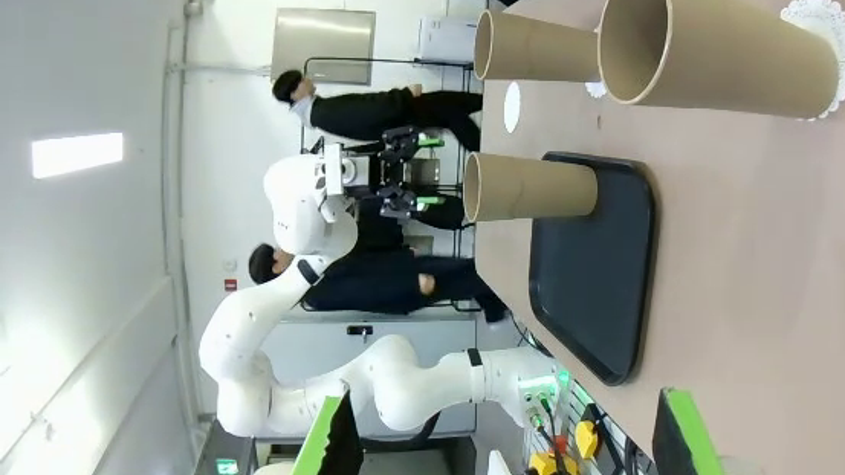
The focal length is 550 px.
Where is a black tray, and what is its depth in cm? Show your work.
Pixel: (592, 263)
Edges: (577, 356), (605, 160)
Span in the image = √((605 - 577)² + (356 - 160)²) = 198 px
Real span ≈ 26.4 cm
Distance = focal length × real span / span in the image = 550 × 26.4 / 198 = 73.3 cm
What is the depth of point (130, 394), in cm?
287.4
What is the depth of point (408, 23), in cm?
403.9
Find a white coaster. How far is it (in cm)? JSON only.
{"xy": [816, 14], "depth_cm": 33.1}
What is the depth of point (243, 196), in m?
4.131
